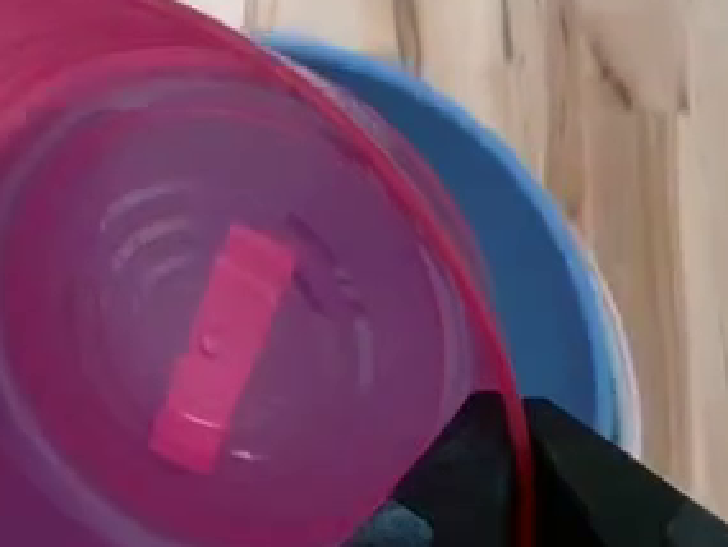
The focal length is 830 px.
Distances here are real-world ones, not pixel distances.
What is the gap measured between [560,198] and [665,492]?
25.0cm

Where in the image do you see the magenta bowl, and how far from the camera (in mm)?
(77, 308), 149 mm

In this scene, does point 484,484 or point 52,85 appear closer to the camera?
point 484,484

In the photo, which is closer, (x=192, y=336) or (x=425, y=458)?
(x=425, y=458)

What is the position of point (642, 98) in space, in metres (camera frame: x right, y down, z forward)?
(0.111, -0.070, 0.322)

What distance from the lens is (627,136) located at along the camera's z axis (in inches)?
12.54

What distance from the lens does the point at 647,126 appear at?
319 millimetres

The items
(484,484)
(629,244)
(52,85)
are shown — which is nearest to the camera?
(484,484)

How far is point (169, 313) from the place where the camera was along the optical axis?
146 mm

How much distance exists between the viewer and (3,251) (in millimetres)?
149

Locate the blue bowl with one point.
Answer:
[568,308]

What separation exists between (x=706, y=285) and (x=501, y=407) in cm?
23.5

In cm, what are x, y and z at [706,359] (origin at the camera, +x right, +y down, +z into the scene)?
(12.8, 3.2, 29.7)

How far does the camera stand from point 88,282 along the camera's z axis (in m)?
0.148

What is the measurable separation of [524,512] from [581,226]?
0.772ft

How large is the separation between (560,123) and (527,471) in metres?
0.252

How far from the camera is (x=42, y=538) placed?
15.2cm

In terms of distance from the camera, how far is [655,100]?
32.2 centimetres

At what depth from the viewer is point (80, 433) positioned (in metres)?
0.153
